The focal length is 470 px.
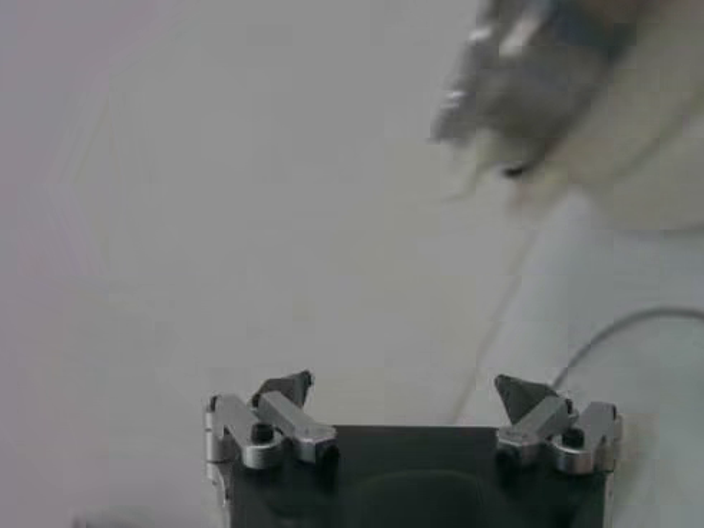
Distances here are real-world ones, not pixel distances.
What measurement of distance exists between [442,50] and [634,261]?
0.429m

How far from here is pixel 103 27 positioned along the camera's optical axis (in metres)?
0.715

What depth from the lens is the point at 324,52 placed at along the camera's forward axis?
2.302 ft

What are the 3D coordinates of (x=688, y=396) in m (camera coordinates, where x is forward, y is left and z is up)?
(0.305, -0.232, -0.091)

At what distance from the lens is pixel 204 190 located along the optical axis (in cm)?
72.5

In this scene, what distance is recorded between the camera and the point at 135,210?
734mm

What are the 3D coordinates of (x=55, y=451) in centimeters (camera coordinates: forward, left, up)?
(75.8, 45.8, -29.0)

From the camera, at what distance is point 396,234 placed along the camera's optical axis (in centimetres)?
70.6

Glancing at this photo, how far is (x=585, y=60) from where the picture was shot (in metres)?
0.272

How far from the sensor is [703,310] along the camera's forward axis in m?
0.323

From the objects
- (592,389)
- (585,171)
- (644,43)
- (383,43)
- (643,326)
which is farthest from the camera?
(383,43)

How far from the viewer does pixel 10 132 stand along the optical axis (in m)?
0.732

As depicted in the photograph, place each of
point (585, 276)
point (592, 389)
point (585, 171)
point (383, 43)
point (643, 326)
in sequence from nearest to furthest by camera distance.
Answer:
point (585, 171)
point (643, 326)
point (592, 389)
point (585, 276)
point (383, 43)

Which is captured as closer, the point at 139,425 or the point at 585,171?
the point at 585,171

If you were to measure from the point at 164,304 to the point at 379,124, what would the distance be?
0.423 m

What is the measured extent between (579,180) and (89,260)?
69.7cm

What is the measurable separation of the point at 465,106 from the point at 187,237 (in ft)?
1.720

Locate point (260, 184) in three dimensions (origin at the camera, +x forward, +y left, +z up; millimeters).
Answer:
(718, 136, 119)

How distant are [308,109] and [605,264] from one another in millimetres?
464

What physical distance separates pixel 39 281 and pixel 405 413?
593 mm

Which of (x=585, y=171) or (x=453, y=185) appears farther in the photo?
(x=453, y=185)

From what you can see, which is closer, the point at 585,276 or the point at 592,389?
the point at 592,389

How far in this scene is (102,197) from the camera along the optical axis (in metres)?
0.738
